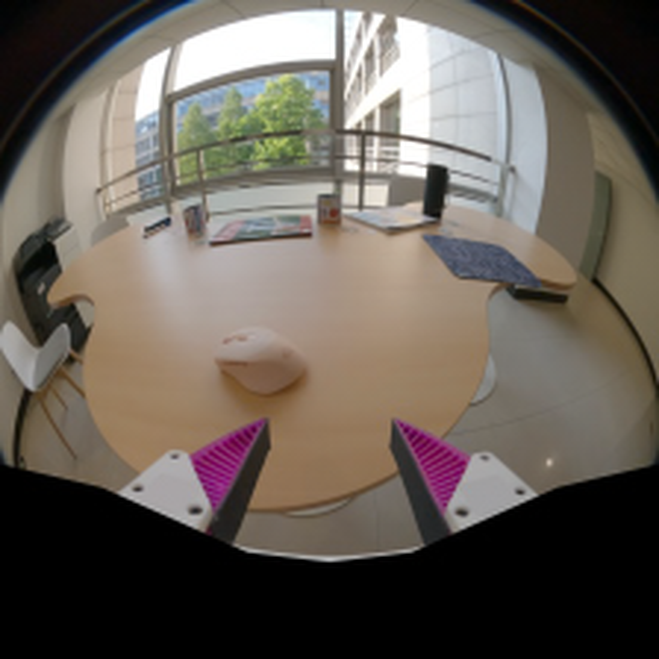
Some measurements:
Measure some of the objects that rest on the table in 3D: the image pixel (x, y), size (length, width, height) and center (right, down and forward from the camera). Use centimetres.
1. pink computer mouse: [260, 360]; [8.7, 5.8, 4.1]; [-7.4, 3.6, 26.9] cm

